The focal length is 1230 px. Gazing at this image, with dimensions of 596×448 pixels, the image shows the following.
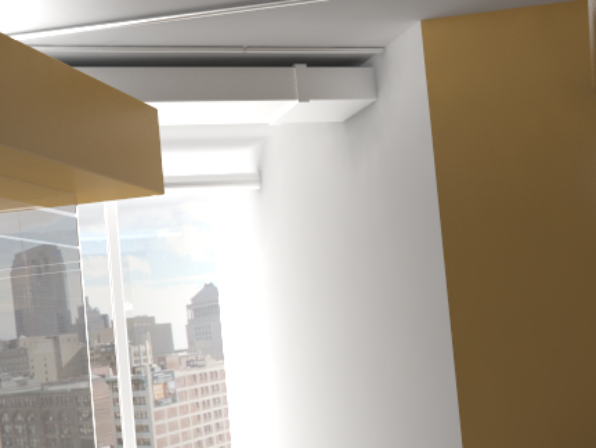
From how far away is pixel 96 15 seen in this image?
928cm

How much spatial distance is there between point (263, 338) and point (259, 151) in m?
2.32

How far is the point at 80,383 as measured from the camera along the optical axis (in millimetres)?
9338

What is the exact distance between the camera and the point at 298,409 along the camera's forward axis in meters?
14.1

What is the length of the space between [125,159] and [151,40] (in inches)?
47.9

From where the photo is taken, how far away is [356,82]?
11.0 metres

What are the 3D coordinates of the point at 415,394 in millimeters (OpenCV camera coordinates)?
(1011, 1476, 10529)

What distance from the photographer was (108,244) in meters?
17.2

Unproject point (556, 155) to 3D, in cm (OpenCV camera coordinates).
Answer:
(205, -55, 961)

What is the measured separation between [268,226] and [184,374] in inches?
133

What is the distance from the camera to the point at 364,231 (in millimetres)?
11569

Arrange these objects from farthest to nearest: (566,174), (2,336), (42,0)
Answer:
(566,174) > (42,0) > (2,336)

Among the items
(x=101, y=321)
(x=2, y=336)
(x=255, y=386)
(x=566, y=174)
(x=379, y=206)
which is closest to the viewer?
(x=2, y=336)

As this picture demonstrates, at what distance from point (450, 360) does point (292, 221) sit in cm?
445

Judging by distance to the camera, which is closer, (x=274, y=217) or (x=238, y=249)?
(x=274, y=217)

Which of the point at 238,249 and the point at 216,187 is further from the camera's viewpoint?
the point at 238,249

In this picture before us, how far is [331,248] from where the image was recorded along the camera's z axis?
41.3 feet

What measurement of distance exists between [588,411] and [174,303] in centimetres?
886

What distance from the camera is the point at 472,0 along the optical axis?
9.50 meters

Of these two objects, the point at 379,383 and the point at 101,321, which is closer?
the point at 379,383

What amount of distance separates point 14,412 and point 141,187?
2.12 m

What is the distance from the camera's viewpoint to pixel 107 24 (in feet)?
30.9

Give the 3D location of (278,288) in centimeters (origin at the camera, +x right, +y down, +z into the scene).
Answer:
(-22, 76, 1460)
